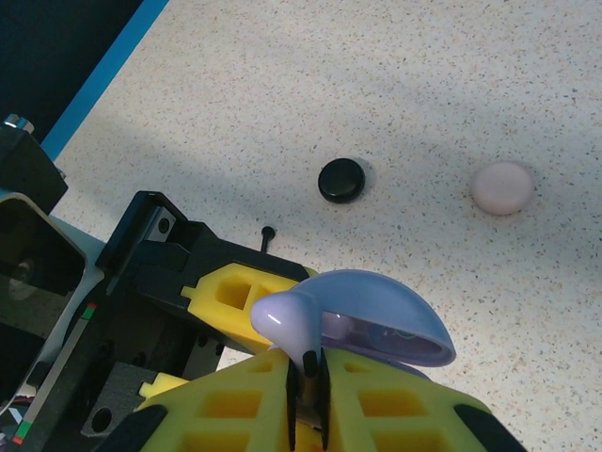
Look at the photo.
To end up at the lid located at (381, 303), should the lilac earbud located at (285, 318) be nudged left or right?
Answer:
Right
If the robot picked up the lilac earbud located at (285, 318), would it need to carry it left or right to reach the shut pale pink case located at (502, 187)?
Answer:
Right
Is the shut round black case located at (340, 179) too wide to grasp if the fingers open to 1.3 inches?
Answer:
Yes
